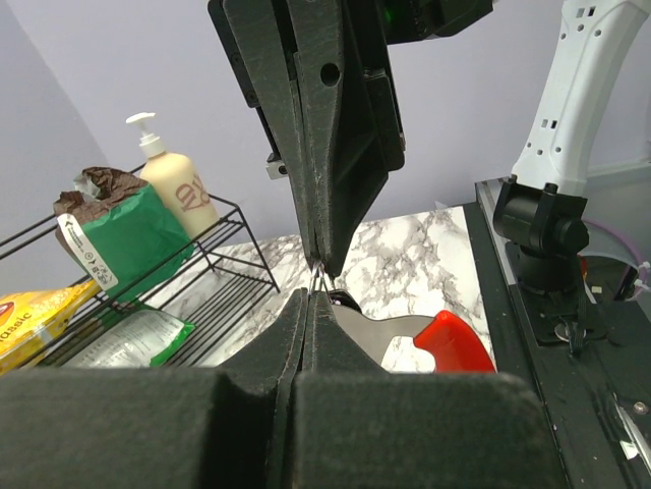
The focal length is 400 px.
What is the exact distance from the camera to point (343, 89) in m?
0.17

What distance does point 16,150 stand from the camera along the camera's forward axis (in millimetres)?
678

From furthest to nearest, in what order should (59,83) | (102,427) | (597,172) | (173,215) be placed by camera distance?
(59,83)
(597,172)
(173,215)
(102,427)

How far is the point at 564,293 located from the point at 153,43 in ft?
2.52

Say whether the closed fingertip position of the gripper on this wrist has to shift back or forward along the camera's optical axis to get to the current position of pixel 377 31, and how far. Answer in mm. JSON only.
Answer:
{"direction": "forward", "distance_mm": 32}

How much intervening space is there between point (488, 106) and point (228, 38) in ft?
2.02

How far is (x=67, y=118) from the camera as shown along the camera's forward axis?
0.78 metres

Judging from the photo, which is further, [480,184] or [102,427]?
[480,184]

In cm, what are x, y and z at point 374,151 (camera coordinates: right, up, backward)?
(2.3, 4.8, -19.4)

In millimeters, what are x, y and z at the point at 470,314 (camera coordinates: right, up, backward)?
(184, -84, -514)

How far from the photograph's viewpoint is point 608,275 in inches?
19.60

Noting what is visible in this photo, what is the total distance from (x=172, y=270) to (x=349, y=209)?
0.42 m

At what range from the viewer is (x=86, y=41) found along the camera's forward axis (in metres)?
0.72

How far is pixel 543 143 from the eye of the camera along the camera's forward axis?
41.7 centimetres

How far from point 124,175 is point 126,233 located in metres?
0.10

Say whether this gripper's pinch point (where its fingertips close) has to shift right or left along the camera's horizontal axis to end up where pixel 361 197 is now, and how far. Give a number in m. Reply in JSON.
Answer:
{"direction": "right", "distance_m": 0.022}

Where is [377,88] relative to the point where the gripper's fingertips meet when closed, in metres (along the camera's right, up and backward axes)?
(0.029, 0.093, -0.034)

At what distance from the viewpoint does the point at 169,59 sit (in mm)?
718

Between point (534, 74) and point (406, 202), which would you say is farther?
point (406, 202)

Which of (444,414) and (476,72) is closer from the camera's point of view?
(444,414)

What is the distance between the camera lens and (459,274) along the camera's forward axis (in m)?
0.58

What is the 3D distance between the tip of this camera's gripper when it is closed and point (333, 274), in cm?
1.6

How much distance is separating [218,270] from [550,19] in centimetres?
71.2

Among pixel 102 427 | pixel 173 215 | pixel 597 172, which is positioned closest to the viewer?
pixel 102 427

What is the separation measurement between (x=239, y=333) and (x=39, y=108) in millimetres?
569

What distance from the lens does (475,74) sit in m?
0.66

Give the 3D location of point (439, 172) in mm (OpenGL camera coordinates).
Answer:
(213, 146, -759)
